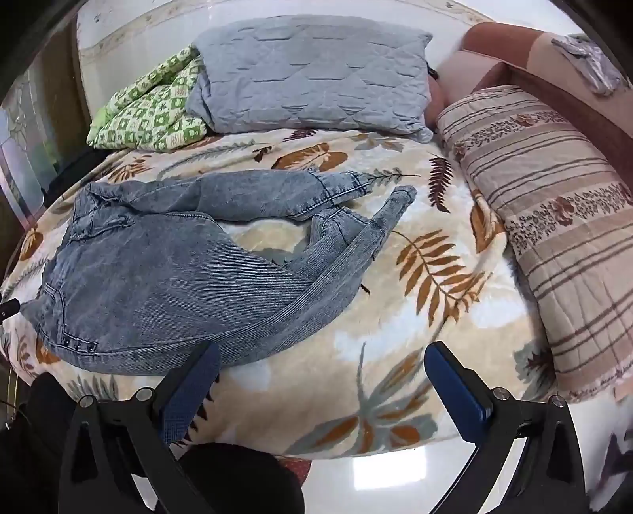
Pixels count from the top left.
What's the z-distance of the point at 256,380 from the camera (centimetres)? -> 19.5 centimetres.
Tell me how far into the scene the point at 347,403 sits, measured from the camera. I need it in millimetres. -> Approximately 189 millimetres.
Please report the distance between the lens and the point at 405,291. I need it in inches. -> Approximately 10.1 inches.
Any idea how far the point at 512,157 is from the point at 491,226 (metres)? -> It comes to 0.167 metres.
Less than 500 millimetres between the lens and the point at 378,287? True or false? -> True.
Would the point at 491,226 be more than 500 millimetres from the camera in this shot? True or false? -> False.
